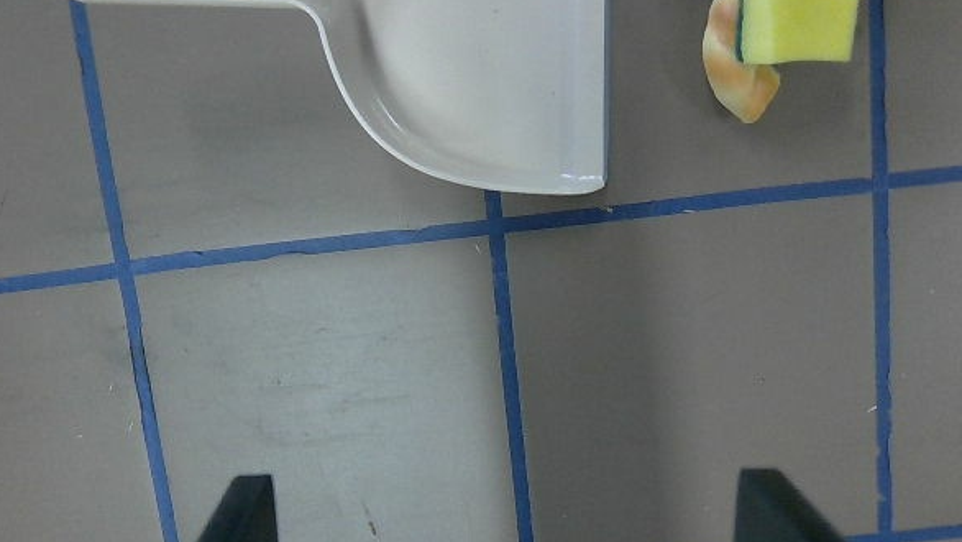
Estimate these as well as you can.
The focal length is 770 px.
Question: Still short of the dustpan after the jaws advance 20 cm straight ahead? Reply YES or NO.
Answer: YES

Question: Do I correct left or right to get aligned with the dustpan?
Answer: left

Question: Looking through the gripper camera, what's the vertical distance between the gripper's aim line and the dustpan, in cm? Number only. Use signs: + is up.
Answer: 13.9

